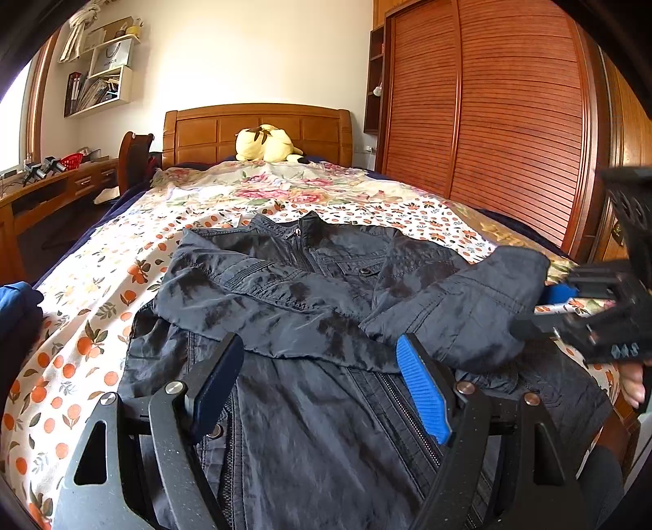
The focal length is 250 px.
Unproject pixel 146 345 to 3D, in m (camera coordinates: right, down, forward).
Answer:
(-0.194, 0.079, 0.224)

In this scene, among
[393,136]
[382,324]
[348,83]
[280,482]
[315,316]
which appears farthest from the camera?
[348,83]

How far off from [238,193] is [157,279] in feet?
2.293

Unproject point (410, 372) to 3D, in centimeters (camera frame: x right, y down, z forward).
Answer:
(3.9, 4.2, 9.7)

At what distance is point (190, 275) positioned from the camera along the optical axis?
0.326m

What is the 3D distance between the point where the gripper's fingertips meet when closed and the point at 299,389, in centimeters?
9.8

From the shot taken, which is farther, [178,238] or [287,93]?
[287,93]

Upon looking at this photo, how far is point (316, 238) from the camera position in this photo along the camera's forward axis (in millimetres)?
522

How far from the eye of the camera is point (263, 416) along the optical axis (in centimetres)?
17.2

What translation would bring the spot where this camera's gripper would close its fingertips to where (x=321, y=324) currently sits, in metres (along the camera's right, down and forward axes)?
(0.002, 0.019, 0.135)

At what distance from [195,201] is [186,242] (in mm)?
515

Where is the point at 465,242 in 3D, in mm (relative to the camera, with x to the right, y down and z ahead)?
(395, -85, 592)

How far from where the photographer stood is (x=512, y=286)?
6.56 inches

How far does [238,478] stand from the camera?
4.53 inches

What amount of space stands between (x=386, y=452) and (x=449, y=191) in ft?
4.120

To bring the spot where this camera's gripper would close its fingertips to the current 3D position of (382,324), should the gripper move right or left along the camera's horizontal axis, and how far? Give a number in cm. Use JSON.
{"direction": "right", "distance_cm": 6.4}

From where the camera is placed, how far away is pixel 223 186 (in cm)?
108.3

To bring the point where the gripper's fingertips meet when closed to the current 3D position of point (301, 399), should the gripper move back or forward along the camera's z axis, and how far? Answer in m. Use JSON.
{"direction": "forward", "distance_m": 0.060}

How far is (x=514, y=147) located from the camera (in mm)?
669

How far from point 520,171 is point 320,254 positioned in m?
0.880

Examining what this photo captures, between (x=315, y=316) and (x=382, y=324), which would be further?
(x=315, y=316)

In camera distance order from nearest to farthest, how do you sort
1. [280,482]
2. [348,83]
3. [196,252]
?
[280,482]
[196,252]
[348,83]

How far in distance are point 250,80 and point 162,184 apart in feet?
3.562

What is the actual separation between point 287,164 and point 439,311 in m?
1.430

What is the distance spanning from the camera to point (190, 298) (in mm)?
296

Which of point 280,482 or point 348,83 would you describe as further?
point 348,83

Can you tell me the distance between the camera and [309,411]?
0.178m
